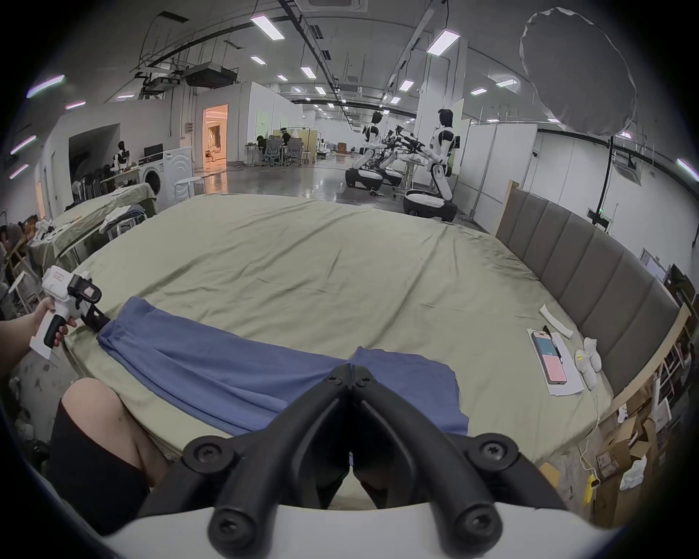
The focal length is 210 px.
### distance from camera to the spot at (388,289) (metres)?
0.488 m

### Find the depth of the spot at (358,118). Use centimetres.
625.2 cm

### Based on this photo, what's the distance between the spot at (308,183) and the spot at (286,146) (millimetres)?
3078 mm

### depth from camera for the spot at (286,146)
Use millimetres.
5628 mm

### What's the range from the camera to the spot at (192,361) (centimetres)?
24.7 cm

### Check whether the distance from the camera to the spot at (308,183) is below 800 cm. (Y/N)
Y

